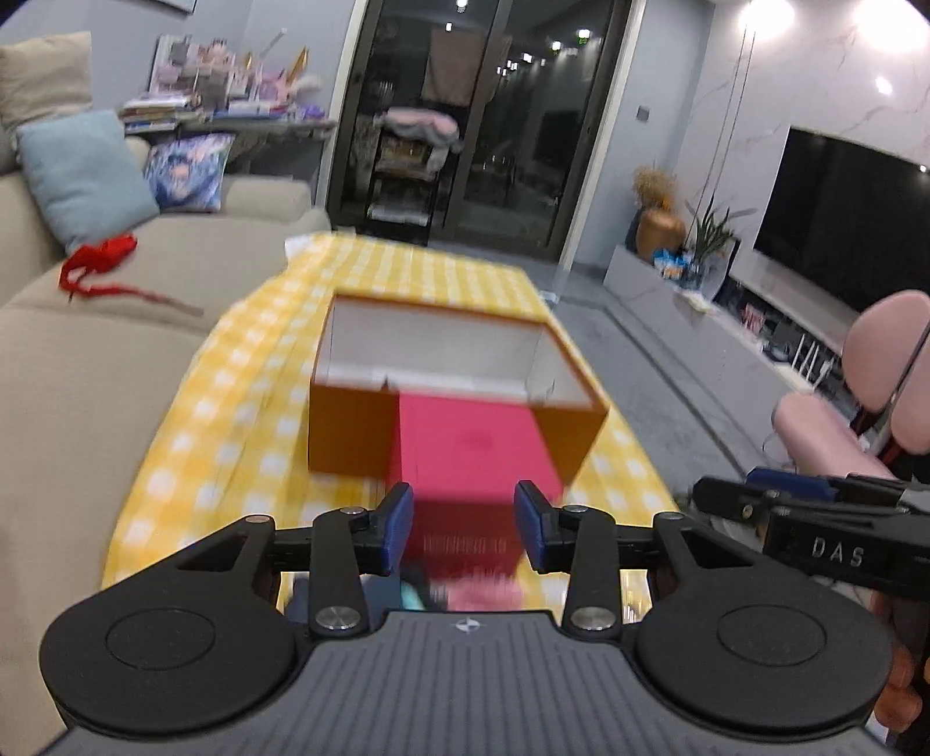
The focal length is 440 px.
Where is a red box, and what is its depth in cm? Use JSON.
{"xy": [463, 455], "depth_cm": 31.8}
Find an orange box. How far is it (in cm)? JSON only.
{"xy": [379, 350], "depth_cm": 57.1}
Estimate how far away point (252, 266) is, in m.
0.837
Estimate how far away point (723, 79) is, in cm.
181.6
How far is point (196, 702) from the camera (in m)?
0.035
